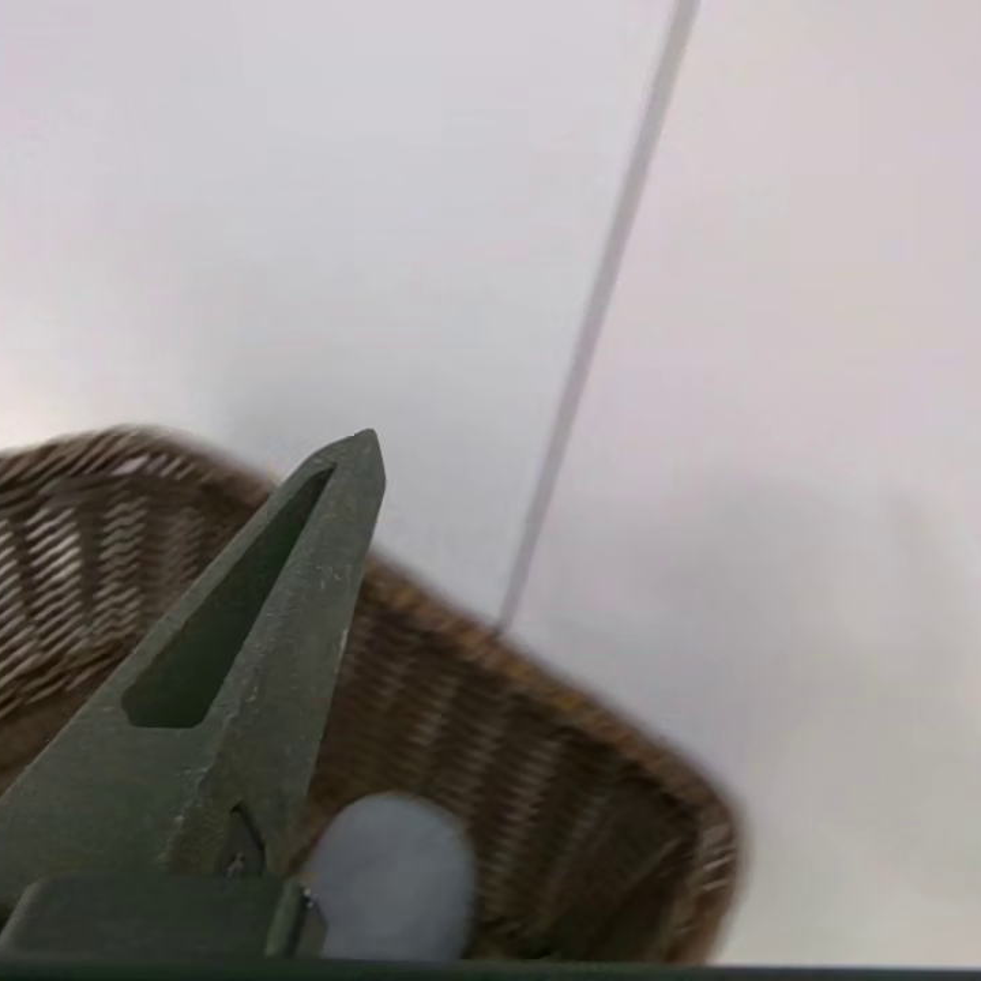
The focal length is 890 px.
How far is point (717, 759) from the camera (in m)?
0.300
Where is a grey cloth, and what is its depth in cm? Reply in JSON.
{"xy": [393, 872], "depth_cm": 28.0}
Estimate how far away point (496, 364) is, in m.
0.308
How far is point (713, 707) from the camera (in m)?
0.296
